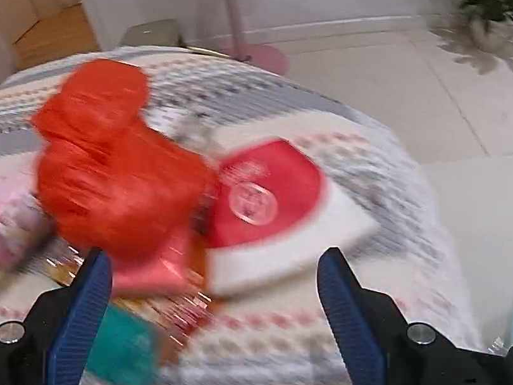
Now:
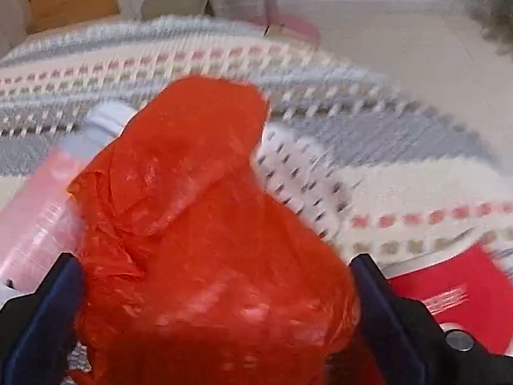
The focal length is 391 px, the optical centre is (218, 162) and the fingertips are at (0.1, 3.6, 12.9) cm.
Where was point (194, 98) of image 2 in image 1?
[100, 71]
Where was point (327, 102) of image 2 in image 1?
[221, 88]
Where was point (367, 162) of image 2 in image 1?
[243, 119]
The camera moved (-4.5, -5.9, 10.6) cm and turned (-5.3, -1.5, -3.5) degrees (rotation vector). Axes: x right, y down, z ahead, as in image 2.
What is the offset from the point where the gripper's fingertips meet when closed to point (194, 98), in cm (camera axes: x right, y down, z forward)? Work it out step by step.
Same point in image 1: (100, 71)
Lens distortion: too large to triangulate
Estimated depth ≈ 12.9 cm
Right of the camera = (x - centre x) * depth / focal length = (194 - 218) * 12.9 / 391 = -0.8 cm
Down from the camera = (y - centre y) * depth / focal length = (98 - 162) * 12.9 / 391 = -2.1 cm
From the fingertips = (right, down, depth) - fingertips = (-0.8, -2.1, 12.9) - (0.1, 3.6, 12.9) = (-0.9, -5.7, 0.0) cm
Between the fingers? no
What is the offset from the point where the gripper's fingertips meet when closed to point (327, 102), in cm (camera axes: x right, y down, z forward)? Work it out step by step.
Same point in image 1: (221, 88)
Lens distortion: small
Corrected for the turn = (221, 88) rotated by (5.3, 1.5, 3.5) degrees = (237, 50)
Disparity in x = 237 - 327 = -90 px
Pixels from centre = 237 - 218 = 19 px
Depth = (focal length * move right - pixels from centre * move ahead) / disparity = (391 * (-4.5) - 19 * 10.6) / (-90) = (-1759.5 - 201.4) / (-90) = -1960.9 / (-90) = 21.8 cm
Right of the camera ≈ 6.3 cm
Down from the camera ≈ -3.4 cm
From the fingertips = (right, down, depth) - fingertips = (6.3, -3.4, 21.8) - (0.1, 3.6, 12.9) = (6.2, -7.0, 8.9) cm
Between the fingers? no
